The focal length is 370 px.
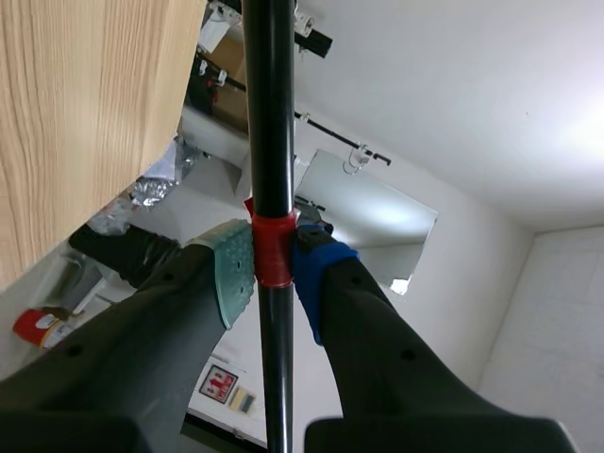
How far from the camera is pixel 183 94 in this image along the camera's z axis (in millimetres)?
419

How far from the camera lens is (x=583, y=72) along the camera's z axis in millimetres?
1309

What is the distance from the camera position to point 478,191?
2.43m

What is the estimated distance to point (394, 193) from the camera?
98.88 inches

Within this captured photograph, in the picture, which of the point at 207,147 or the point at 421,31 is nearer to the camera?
the point at 421,31

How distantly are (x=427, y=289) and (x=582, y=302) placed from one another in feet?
2.77

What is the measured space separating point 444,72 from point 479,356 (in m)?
1.85

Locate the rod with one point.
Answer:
(269,112)

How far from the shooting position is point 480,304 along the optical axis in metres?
2.49

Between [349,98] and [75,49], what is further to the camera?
[349,98]

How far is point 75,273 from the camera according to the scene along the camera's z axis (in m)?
1.94

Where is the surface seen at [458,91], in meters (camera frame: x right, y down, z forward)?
(0.685, -0.610, 1.676)

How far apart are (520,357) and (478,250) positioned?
71.2 centimetres

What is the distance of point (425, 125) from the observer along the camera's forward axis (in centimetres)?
202.8

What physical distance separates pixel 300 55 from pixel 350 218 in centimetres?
106.8

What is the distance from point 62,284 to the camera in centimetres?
192.8

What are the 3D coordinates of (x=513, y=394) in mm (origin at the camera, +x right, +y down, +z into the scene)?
(1201, 991, 2128)

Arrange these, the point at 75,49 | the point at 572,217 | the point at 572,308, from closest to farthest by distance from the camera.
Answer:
the point at 75,49, the point at 572,308, the point at 572,217
